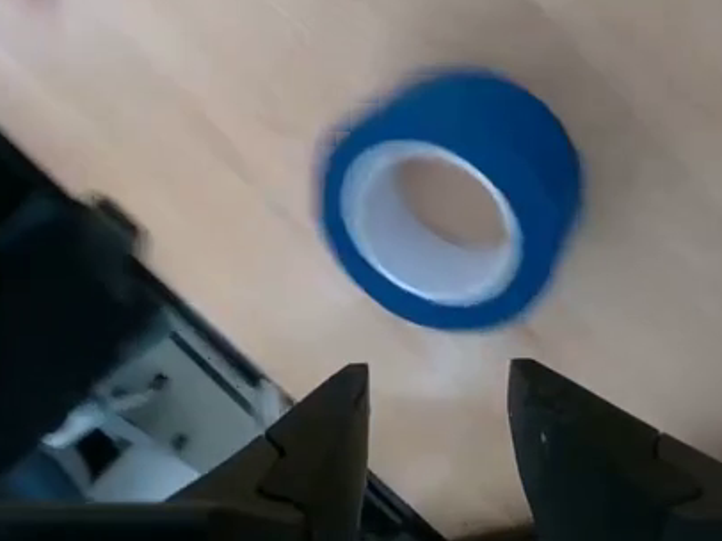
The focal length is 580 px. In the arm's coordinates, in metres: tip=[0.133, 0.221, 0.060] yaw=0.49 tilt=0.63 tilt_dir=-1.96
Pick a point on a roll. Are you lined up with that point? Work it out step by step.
Roll: at (450, 201)
Going straight down, the gripper lands at: (504, 276)
Error right in the image ≈ -0.025 m
Error up in the image ≈ -0.004 m
Image right, in the arm's axes = (cos(yaw), sin(yaw)) = (cos(0.49), sin(0.49)) = (0.882, 0.471)
Image up, in the arm's axes = (-sin(yaw), cos(yaw)) = (-0.471, 0.882)
Move = error right × image right + error up × image up = -0.025 × (0.882, 0.471) + (-0.004) × (-0.471, 0.882) = (-0.020, -0.015) m
Target = tip + move = (0.133, 0.221) + (-0.020, -0.015) = (0.113, 0.206) m
Distance to move = √((-0.020)² + (-0.015)²) = 0.025 m
Lined up (within 0.02 m)? 0.025 ≥ 0.02, so no
